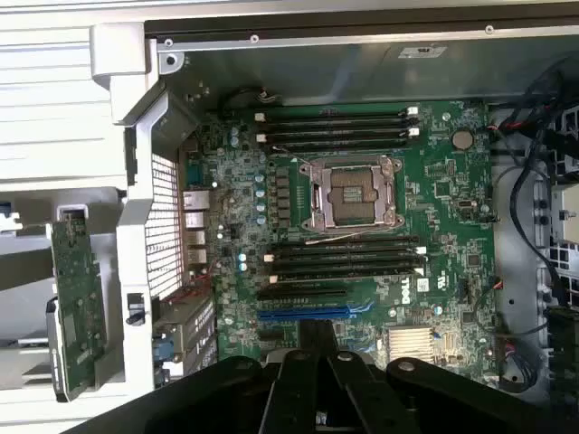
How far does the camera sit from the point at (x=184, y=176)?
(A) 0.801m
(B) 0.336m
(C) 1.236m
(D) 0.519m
B
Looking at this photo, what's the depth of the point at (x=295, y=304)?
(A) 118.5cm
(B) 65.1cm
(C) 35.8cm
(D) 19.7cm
C
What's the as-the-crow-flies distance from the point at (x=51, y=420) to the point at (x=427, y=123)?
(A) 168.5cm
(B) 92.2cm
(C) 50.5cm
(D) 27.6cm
C
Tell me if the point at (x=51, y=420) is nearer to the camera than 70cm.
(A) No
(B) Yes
B
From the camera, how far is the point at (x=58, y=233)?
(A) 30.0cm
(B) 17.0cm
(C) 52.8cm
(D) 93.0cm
A
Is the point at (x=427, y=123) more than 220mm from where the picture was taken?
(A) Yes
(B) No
A
